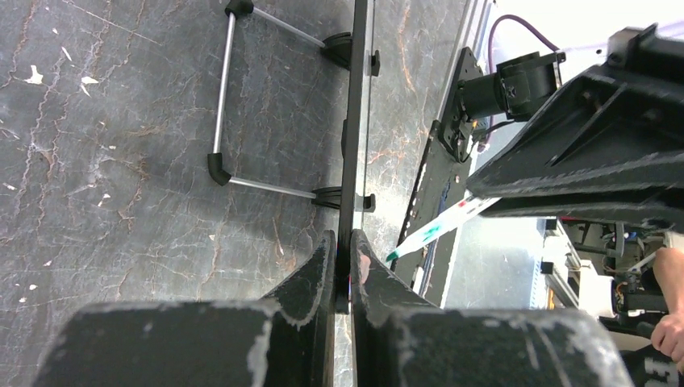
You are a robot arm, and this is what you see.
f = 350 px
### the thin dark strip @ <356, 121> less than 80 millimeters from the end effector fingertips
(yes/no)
yes

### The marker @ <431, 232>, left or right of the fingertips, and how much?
right 44 millimeters

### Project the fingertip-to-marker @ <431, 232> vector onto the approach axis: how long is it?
around 15 millimeters

